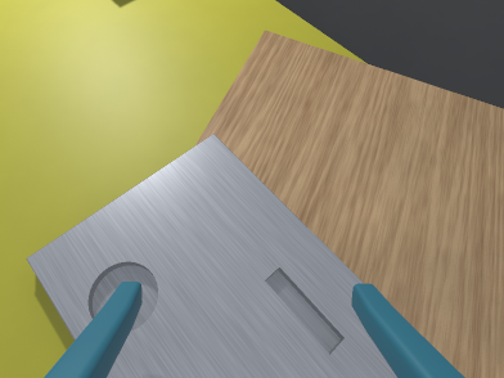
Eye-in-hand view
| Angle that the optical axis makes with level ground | 63° |
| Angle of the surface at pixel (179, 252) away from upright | 90° |
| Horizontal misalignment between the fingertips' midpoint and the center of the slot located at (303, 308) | 1.2 inches |
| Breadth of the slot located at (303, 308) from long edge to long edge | 0.4 inches |
